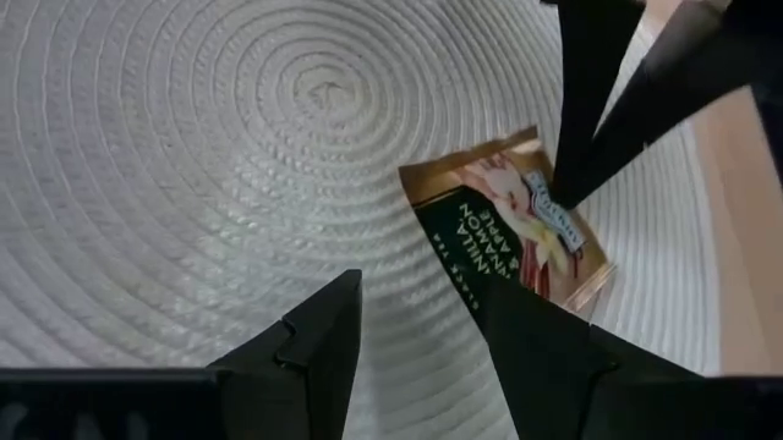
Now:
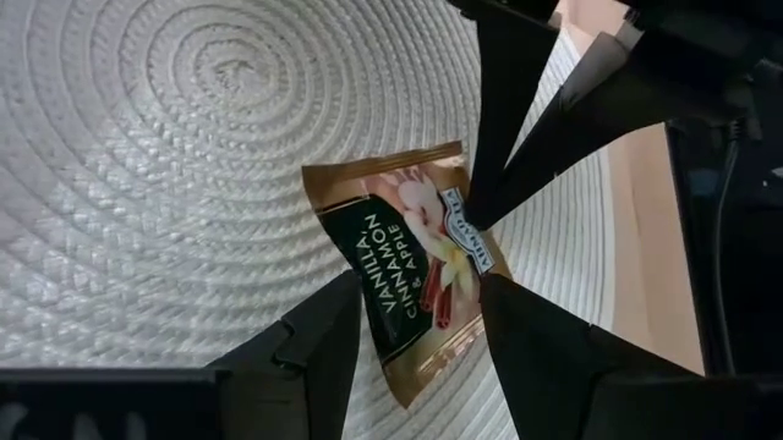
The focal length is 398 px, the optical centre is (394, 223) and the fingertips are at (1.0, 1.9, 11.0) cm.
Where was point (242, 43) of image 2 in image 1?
[328, 66]
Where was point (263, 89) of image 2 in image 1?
[351, 104]
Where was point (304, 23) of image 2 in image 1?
[376, 40]
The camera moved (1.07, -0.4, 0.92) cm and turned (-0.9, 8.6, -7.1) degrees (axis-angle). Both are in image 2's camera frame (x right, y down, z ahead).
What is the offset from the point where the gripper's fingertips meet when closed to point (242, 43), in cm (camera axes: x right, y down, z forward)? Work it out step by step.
Same point in image 1: (328, 66)
Lens distortion: small
Corrected for the turn = (328, 66) rotated by (0.9, -8.6, 7.1) degrees = (286, 42)
Parallax in x = 286 - 242 = 44 px
Pixels from centre = 286 - 394 = -108 px
Depth = (focal length × move right - pixels from centre × move ahead) / parallax = (398 × 1.07 - (-108) × 0.92) / 44 = (425.86 - (-99.36)) / 44 = 525.22 / 44 = 11.9 cm
Right of the camera = (x - centre x) × depth / focal length = (242 - 394) × 11.9 / 398 = -4.5 cm
Down from the camera = (y - centre y) × depth / focal length = (43 - 223) × 11.9 / 398 = -5.4 cm
Offset = (right, down, depth) - fingertips = (-4.5, -5.4, 11.9) - (1.0, 1.9, 11.0) = (-5.5, -7.3, 0.9) cm
Between the fingers? no
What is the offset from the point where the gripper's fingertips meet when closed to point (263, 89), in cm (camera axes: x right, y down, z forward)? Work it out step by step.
Same point in image 1: (351, 104)
Lens distortion: small
Corrected for the turn = (351, 104) rotated by (0.9, -8.6, 7.1) degrees = (305, 86)
Parallax in x = 305 - 263 = 42 px
Pixels from centre = 305 - 394 = -89 px
Depth = (focal length × move right - pixels from centre × move ahead) / parallax = (398 × 1.07 - (-89) × 0.92) / 42 = (425.86 - (-81.88)) / 42 = 507.74 / 42 = 12.1 cm
Right of the camera = (x - centre x) × depth / focal length = (263 - 394) × 12.1 / 398 = -4.0 cm
Down from the camera = (y - centre y) × depth / focal length = (89 - 223) × 12.1 / 398 = -4.1 cm
Offset = (right, down, depth) - fingertips = (-4.0, -4.1, 12.1) - (1.0, 1.9, 11.0) = (-5.0, -6.0, 1.1) cm
Between the fingers? no
